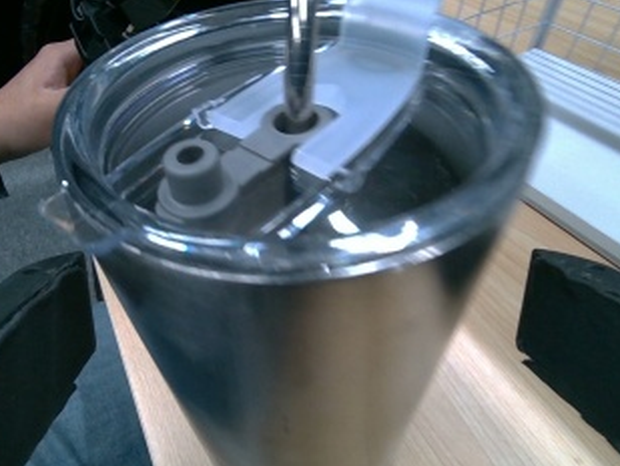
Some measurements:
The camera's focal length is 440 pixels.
**Question:** Please tell me the depth of the spot at pixel (502, 272) as seen from the camera.
**Answer:** 25.9 centimeters.

**Question:** Is it more than 34 centimeters from the camera to the spot at pixel (558, 412)? Return a boolean.
**Answer:** false

**Question:** The spot at pixel (490, 314) is how far from the camera?
**Answer:** The spot at pixel (490, 314) sits about 24.0 centimeters away.

**Question:** Next, the distance between the spot at pixel (502, 272) and the spot at pixel (466, 324).
**Answer:** Best guess: 4.4 centimeters.

**Question:** Say whether the spot at pixel (466, 324) is located less than 51 centimeters from the camera that shot this. Return a boolean.
**Answer:** true

